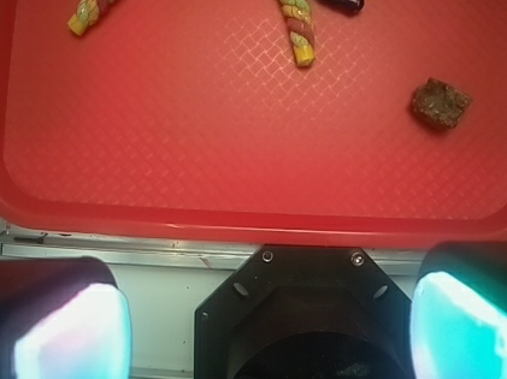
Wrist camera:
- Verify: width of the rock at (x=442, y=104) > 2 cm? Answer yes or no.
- yes
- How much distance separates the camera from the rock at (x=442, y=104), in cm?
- It's roughly 26.4 cm from the lens.
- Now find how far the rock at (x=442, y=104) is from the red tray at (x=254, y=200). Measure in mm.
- It comes to 144 mm.
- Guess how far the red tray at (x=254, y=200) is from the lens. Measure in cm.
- Approximately 28.1 cm.
